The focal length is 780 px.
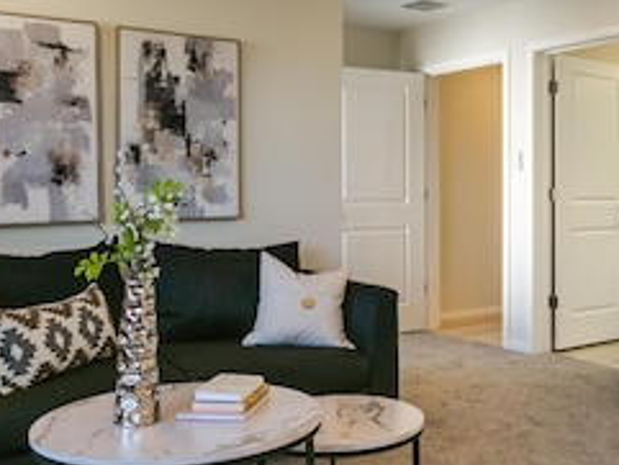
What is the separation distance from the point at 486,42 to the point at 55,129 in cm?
318

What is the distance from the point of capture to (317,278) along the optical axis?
3.64 m

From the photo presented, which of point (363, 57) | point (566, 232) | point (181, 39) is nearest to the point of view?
point (181, 39)

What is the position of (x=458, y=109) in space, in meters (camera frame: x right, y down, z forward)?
(1.28, -1.05, 6.41)

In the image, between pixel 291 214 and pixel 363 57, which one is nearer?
pixel 291 214

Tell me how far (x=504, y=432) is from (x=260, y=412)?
5.32 ft

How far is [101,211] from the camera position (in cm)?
378

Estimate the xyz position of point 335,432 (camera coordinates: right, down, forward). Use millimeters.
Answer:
(98, 635, 2529)

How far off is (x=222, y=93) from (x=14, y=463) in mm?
2016

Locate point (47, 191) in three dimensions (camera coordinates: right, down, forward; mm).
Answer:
(-1126, -191, 3637)

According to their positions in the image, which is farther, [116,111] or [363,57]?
[363,57]

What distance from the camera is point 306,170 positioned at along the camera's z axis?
433 centimetres

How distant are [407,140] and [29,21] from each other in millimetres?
3012

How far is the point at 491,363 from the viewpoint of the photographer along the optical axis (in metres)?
4.95

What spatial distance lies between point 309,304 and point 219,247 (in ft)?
2.54

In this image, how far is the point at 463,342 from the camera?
18.5 feet

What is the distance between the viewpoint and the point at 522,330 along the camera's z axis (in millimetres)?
5300

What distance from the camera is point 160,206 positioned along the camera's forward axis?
90.9 inches

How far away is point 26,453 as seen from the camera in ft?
9.08

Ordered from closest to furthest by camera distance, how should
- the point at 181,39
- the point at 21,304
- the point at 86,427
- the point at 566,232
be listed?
the point at 86,427, the point at 21,304, the point at 181,39, the point at 566,232

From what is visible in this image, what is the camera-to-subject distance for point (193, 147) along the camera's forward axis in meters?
3.98

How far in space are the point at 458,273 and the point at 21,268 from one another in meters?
3.95

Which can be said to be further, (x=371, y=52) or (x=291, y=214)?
(x=371, y=52)
